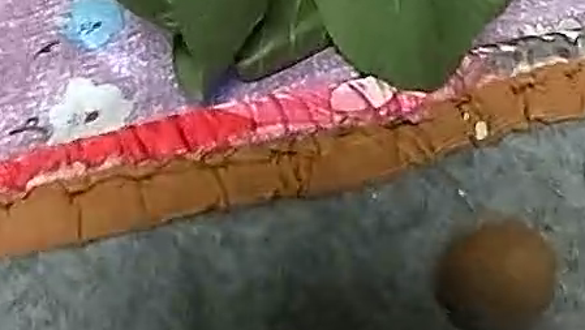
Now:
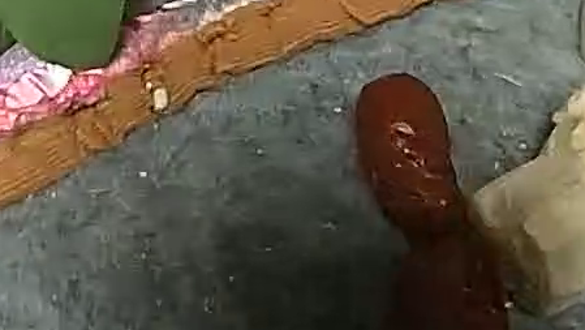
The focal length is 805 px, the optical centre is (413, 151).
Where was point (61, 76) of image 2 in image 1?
[383, 90]
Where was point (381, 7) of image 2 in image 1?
out of view
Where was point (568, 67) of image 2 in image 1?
out of view
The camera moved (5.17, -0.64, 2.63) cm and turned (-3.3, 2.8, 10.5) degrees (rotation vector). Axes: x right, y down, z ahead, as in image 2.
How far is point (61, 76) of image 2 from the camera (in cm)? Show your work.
Match in image 1: (383, 90)
Lens distortion: too large to triangulate
Depth ≈ 14.8 cm
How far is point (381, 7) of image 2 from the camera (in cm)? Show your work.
Match in image 1: out of view, so can't triangulate
Depth ≈ 15.8 cm
